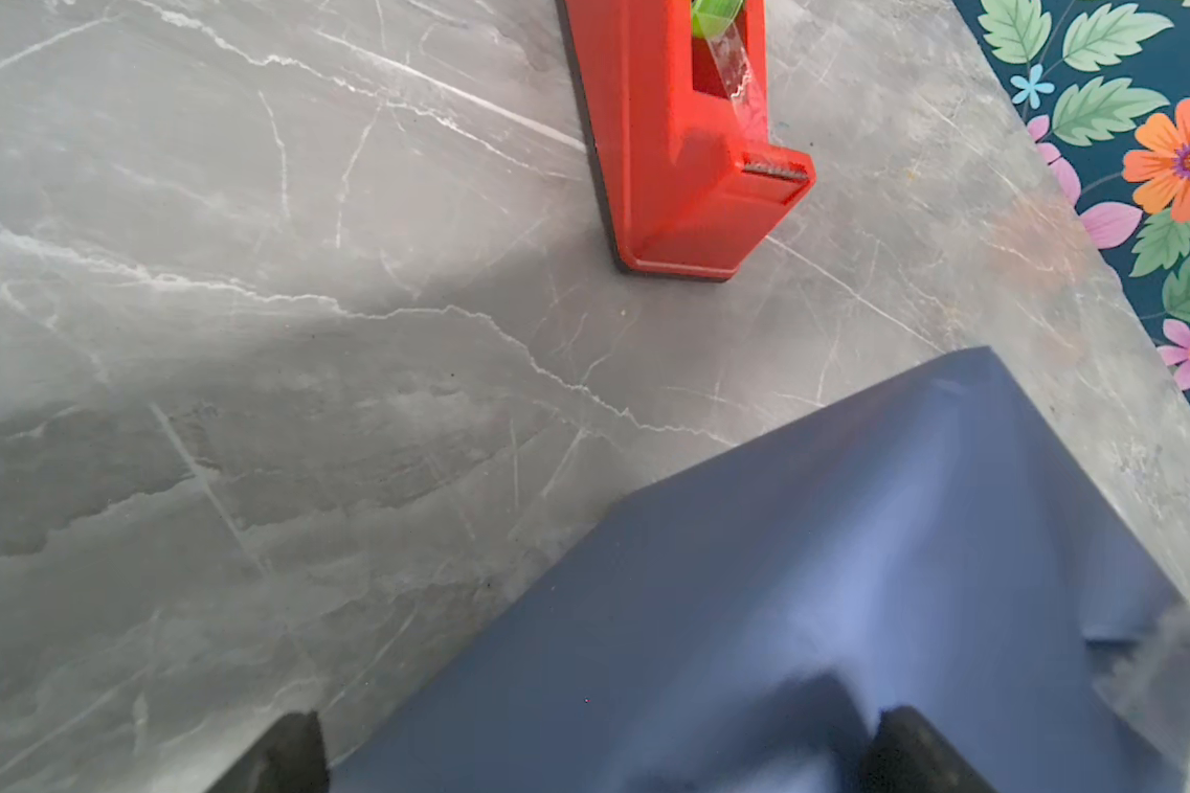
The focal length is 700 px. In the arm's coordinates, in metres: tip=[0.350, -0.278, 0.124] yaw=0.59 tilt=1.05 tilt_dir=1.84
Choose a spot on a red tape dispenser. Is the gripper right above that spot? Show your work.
Red tape dispenser: pixel (638, 75)
Where the gripper would land: (595, 756)
Gap right in the image: about 0.055 m
Gap up in the image: about 0.219 m
Image right, in the arm's axes = (cos(yaw), sin(yaw)) = (cos(0.59), sin(0.59)) = (0.831, 0.556)
Image up, in the arm's axes = (-sin(yaw), cos(yaw)) = (-0.556, 0.831)
Move = gap right * image right + gap up * image up = 0.055 * (0.831, 0.556) + 0.219 * (-0.556, 0.831) = (-0.076, 0.213) m
New position = tip + move = (0.350, -0.278) + (-0.076, 0.213) = (0.274, -0.065) m
Distance to move = sqrt((-0.076)^2 + 0.213^2) = 0.226 m
Lined up (within 0.02 m)? 0.226 >= 0.02, so no
